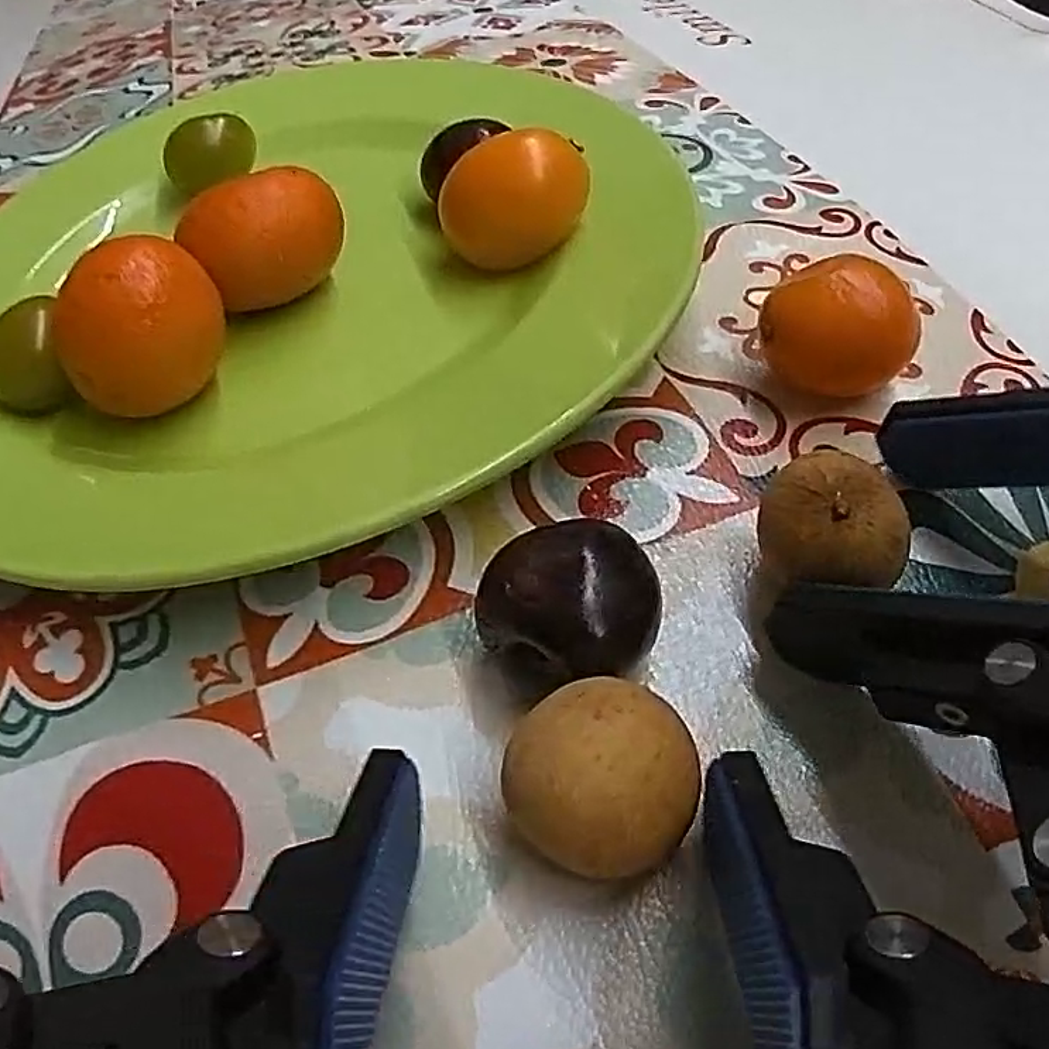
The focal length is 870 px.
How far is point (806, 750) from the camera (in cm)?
13.5
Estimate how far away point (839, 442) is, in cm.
17.7
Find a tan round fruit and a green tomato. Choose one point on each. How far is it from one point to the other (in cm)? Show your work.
Tan round fruit: at (597, 775), depth ≈ 11.1 cm
Green tomato: at (24, 373), depth ≈ 16.8 cm
Difference in the image plane ≈ 14.5 cm
Depth difference = 16.8 − 11.1 = 5.7 cm
Straight-line distance = √(difference in the image plane² + depth difference²) = √(14.5² + 5.7²) = 15.6 cm
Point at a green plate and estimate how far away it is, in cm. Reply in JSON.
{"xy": [355, 405], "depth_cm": 17.8}
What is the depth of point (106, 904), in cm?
12.0
